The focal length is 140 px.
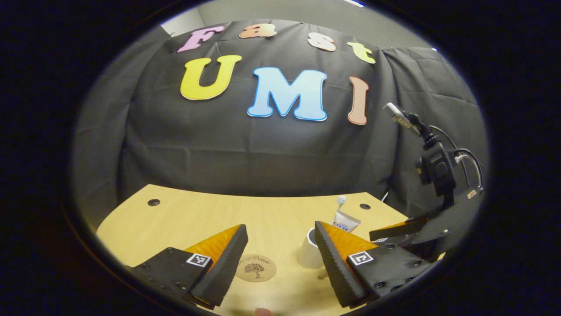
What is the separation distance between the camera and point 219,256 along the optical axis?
71 millimetres

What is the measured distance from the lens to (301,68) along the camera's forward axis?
591 mm

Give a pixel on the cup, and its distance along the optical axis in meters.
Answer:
(309,254), 0.235 meters

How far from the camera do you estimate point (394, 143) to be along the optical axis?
0.755 meters

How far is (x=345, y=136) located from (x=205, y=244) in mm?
791

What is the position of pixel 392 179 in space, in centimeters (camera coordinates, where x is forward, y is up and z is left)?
(79.4, -15.1, -84.0)

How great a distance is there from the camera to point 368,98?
65.9 centimetres

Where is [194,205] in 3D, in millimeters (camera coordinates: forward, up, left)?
(464, -198, 346)

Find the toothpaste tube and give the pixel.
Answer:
(346, 220)

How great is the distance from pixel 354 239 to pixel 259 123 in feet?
2.141

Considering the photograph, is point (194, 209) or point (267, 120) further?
point (267, 120)

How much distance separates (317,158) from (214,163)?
548 mm

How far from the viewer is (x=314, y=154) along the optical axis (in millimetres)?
718

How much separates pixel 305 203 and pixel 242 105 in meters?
0.608

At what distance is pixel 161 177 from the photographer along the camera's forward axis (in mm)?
656

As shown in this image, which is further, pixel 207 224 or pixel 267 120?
pixel 267 120

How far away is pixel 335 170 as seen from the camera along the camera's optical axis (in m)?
0.754

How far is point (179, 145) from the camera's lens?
627 millimetres

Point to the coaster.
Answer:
(256,268)

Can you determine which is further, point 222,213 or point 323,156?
point 323,156
